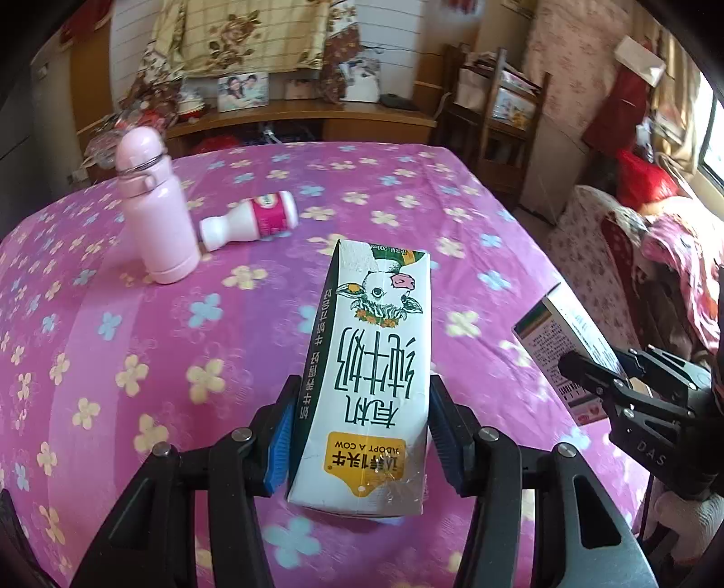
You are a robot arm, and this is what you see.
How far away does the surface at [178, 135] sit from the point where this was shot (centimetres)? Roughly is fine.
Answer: 84 cm.
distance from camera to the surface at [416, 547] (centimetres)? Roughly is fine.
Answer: 14 cm.
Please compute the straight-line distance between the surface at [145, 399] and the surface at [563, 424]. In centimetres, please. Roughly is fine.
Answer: 38 cm.
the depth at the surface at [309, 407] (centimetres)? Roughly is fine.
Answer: 9 cm.
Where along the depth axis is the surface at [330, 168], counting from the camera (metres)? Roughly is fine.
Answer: 0.45 m.
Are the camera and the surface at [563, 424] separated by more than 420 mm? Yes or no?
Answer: No.
